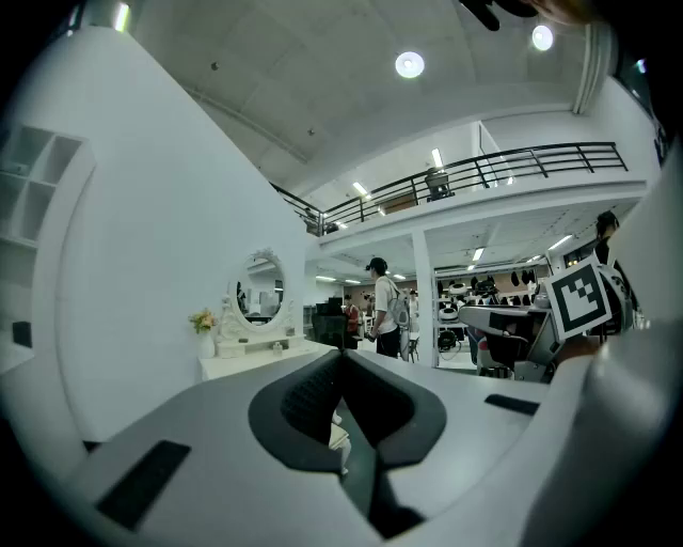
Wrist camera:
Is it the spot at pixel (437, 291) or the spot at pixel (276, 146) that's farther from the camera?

spot at pixel (276, 146)

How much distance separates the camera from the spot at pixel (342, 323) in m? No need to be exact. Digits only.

2.3

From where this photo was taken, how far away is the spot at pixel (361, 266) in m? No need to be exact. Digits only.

5.9

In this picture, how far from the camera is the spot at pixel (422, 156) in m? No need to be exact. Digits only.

4.3

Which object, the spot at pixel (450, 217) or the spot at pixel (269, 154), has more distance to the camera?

spot at pixel (269, 154)

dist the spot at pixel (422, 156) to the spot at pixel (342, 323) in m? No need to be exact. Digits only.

5.6

